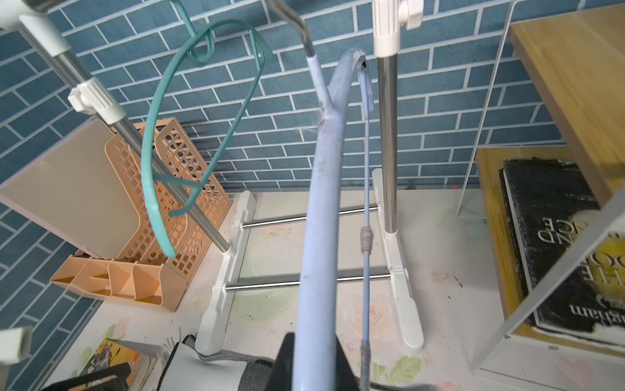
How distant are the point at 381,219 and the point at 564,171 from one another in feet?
0.944

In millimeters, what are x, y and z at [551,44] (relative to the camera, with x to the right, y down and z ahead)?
(250, -147, 268)

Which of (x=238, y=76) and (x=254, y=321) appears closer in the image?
(x=254, y=321)

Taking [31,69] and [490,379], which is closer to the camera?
[490,379]

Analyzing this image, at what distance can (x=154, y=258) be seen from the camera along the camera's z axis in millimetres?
572

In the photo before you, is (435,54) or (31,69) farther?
(31,69)

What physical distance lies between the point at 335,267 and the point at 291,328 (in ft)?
1.489

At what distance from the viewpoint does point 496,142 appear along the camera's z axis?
530mm

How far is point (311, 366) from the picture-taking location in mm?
61

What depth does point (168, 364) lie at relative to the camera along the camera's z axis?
442mm

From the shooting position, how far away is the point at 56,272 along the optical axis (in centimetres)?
56.9

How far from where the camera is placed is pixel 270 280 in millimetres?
523

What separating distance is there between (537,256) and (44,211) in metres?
0.830

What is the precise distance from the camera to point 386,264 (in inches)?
20.10

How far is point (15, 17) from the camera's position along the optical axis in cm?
24.6

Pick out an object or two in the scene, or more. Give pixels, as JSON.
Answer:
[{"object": "pale blue hanger", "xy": [324, 210]}]

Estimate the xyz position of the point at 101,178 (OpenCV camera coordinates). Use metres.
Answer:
(-0.506, -0.037, 0.565)

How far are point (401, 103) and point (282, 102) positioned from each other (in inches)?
10.15
